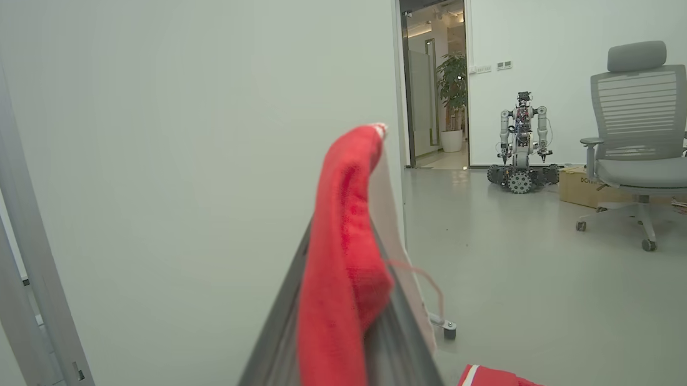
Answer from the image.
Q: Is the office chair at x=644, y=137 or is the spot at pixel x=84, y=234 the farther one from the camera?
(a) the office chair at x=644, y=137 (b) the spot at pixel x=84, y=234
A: a
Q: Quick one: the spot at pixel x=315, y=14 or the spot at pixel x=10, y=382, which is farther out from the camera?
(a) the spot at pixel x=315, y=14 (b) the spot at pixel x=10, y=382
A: a
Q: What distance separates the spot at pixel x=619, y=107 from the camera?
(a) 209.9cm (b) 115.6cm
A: a
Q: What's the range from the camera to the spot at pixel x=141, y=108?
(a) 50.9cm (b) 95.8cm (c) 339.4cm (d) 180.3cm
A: a
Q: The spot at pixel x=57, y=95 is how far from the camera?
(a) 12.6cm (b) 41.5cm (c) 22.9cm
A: b
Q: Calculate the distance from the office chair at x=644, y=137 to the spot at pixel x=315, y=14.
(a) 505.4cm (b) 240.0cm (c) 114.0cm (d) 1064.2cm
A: b
